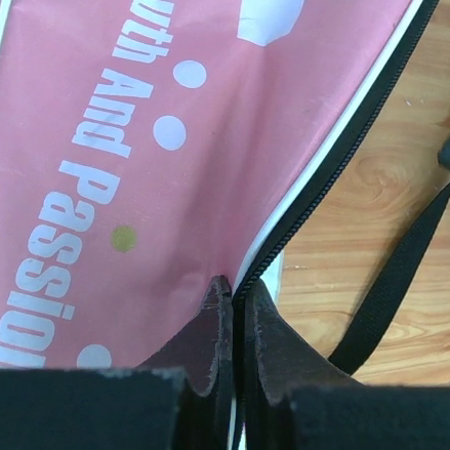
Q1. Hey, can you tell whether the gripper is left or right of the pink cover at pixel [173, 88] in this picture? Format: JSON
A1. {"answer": "right"}

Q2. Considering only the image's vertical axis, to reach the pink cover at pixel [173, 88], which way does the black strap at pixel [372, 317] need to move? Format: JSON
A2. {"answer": "up"}

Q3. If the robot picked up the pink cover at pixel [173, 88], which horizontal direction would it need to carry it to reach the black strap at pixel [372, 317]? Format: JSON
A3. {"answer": "right"}

